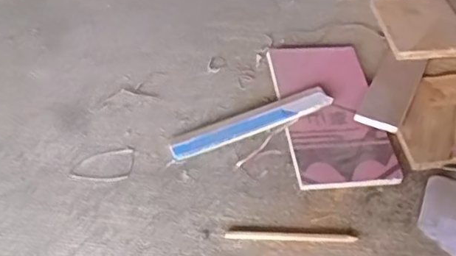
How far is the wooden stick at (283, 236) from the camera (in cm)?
57.9
